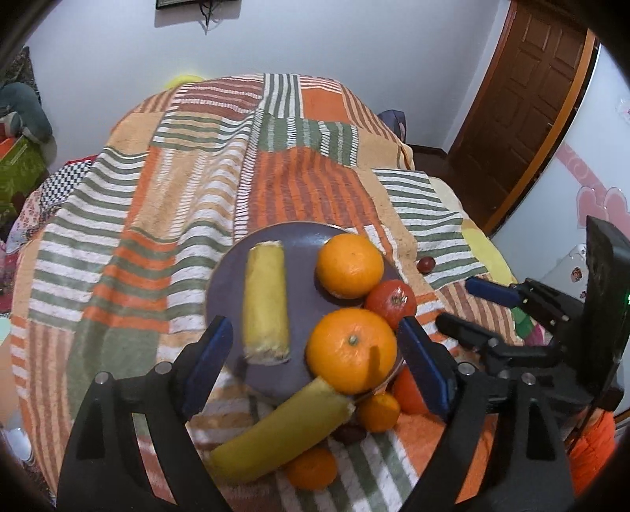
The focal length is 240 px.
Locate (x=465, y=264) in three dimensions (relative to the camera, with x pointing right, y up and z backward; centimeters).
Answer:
(22.4, -1.5, -31.4)

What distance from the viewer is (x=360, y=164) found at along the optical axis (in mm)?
458

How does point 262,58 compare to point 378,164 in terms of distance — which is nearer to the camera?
point 378,164

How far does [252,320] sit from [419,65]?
1864mm

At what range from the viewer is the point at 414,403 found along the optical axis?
156 millimetres

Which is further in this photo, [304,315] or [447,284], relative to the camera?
[447,284]

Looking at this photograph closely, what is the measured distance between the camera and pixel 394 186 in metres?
0.376

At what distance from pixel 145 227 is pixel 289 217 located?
18.0 centimetres

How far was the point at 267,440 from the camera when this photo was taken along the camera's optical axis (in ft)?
0.389

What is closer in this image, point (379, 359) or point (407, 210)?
point (379, 359)

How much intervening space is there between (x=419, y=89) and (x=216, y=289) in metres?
1.910

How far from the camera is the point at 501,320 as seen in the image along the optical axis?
0.255 meters

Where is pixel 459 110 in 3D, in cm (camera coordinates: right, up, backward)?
(129.4, 130.1, -162.3)

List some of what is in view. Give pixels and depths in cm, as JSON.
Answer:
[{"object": "plate", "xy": [228, 276], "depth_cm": 22.1}, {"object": "red tomato", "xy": [391, 300], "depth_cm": 19.4}, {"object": "blanket", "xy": [158, 221], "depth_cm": 25.3}]

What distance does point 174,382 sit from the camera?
64 millimetres

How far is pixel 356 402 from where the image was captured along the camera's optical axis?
0.165m

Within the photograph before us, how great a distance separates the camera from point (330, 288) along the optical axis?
0.218 meters

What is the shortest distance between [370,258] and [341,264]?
28 mm
